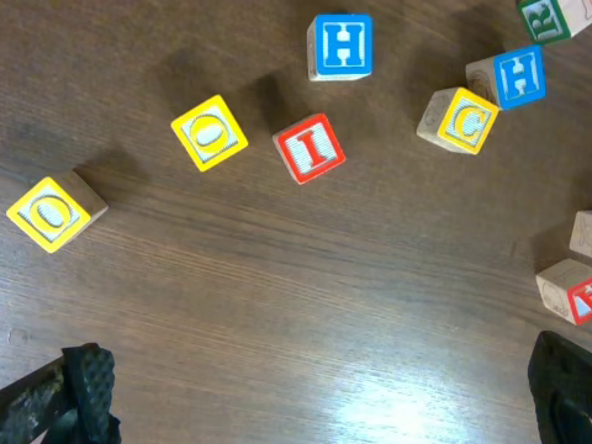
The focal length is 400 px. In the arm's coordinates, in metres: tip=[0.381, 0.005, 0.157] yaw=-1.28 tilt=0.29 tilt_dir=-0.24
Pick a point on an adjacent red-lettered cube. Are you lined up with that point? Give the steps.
Adjacent red-lettered cube: pixel (306, 142)
Spot straight below the gripper: (267, 221)
Offset right in the image: about 0.020 m
Offset up in the image: about 0.050 m
Image right, in the arm's axes = (cos(yaw), sin(yaw)) = (cos(-1.28), sin(-1.28)) = (0.287, -0.958)
Image up, in the arm's axes = (-sin(yaw), cos(yaw)) = (0.958, 0.287)
Move = offset right * image right + offset up * image up = 0.020 * (0.287, -0.958) + 0.050 * (0.958, 0.287) = (0.054, -0.005) m
Target = tip + move = (0.381, 0.005) + (0.054, -0.005) = (0.435, 0.000) m
Length of the move = sqrt(0.054^2 + (-0.005)^2) = 0.054 m
Lined up (within 0.02 m)? 0.054 >= 0.02, so no
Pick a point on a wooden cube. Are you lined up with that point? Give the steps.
Wooden cube: pixel (59, 207)
Spot straight below the gripper: (267, 221)
Offset right in the image: about -0.110 m
Offset up in the image: about 0.016 m
Image right, in the arm's axes = (cos(yaw), sin(yaw)) = (cos(-1.28), sin(-1.28)) = (0.287, -0.958)
Image up, in the arm's axes = (-sin(yaw), cos(yaw)) = (0.958, 0.287)
Move = offset right * image right + offset up * image up = -0.110 * (0.287, -0.958) + 0.016 * (0.958, 0.287) = (-0.016, 0.110) m
Target = tip + move = (0.381, 0.005) + (-0.016, 0.110) = (0.365, 0.115) m
Length of the move = sqrt((-0.016)^2 + 0.110^2) = 0.111 m
Lined up (within 0.02 m)? 0.111 >= 0.02, so no
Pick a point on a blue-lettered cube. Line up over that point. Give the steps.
Blue-lettered cube: pixel (507, 79)
Spot straight below the gripper: (267, 221)
Offset right in the image: about 0.137 m
Offset up in the image: about 0.087 m
Image right, in the arm's axes = (cos(yaw), sin(yaw)) = (cos(-1.28), sin(-1.28)) = (0.287, -0.958)
Image up, in the arm's axes = (-sin(yaw), cos(yaw)) = (0.958, 0.287)
Move = offset right * image right + offset up * image up = 0.137 * (0.287, -0.958) + 0.087 * (0.958, 0.287) = (0.123, -0.106) m
Target = tip + move = (0.381, 0.005) + (0.123, -0.106) = (0.504, -0.101) m
Length of the move = sqrt(0.123^2 + (-0.106)^2) = 0.162 m
Lined up already (within 0.02 m)? 0.162 >= 0.02, so no
